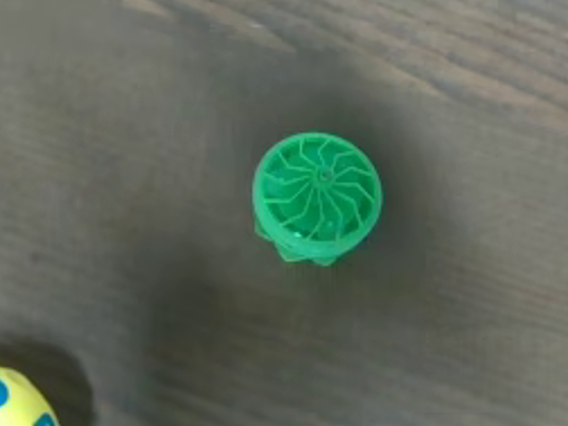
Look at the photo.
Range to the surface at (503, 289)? ~31.3 cm
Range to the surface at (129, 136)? ~31.8 cm
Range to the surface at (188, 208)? ~30.9 cm
